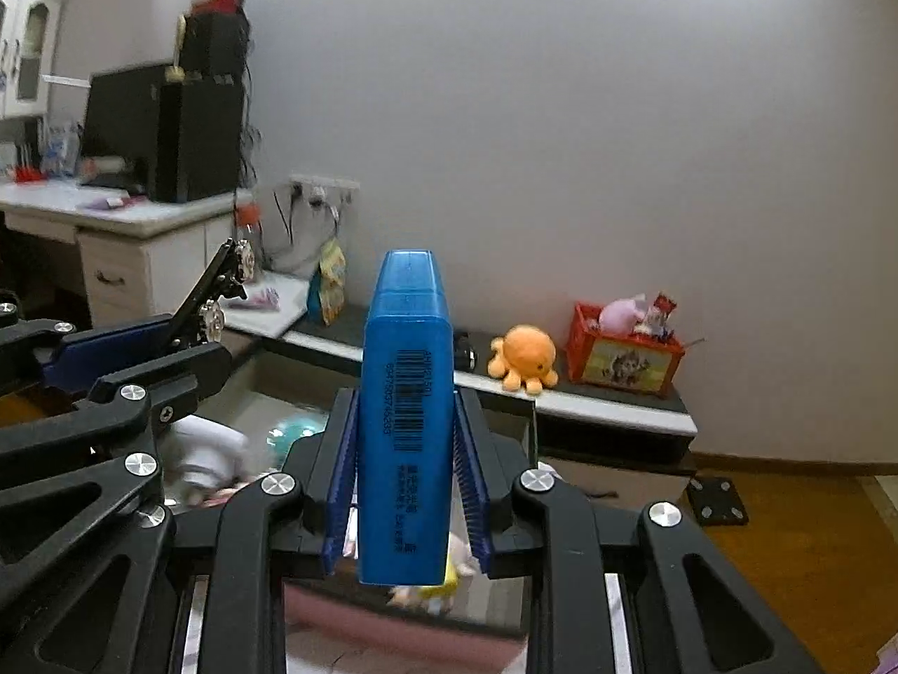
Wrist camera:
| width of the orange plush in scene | 6.6 inches |
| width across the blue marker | 0.9 inches |
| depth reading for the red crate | 42.2 inches |
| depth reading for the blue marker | 4.0 inches |
